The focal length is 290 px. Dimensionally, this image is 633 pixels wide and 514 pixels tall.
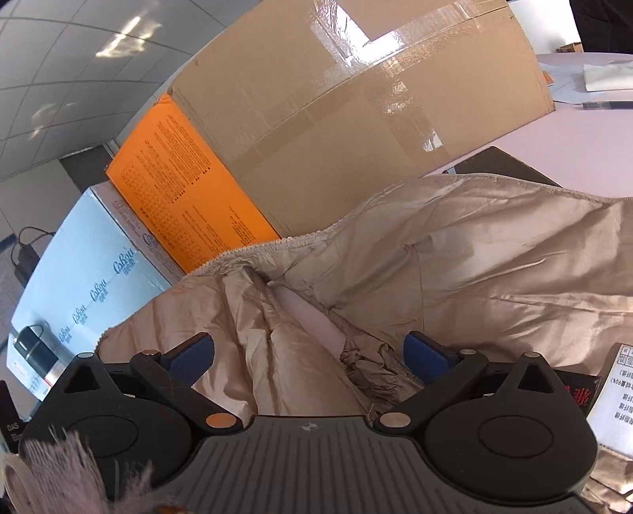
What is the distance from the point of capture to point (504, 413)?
50 millimetres

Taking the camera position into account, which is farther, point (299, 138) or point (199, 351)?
point (299, 138)

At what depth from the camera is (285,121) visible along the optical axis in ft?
1.053

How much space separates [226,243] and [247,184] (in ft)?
0.373

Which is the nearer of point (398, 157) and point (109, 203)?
point (398, 157)

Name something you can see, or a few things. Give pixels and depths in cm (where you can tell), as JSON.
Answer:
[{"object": "white printed label", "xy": [617, 399]}, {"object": "taped cardboard box", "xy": [356, 103], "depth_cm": 29.5}, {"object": "beige garment", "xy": [495, 277]}, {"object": "pen", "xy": [609, 105]}]

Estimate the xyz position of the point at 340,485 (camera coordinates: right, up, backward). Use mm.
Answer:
(5, -37, -39)

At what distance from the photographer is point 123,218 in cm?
40.2

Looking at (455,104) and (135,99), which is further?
(135,99)

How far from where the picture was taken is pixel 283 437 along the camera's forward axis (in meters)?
0.051

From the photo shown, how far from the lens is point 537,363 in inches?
2.68

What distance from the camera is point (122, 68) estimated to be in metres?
2.081

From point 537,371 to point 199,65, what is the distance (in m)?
0.436

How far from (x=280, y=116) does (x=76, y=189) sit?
3.644 metres

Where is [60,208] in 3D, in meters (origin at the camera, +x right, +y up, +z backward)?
(-2.689, 0.600, -2.339)

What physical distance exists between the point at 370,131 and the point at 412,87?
0.073 m

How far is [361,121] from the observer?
304 millimetres

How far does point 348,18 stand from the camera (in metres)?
0.246
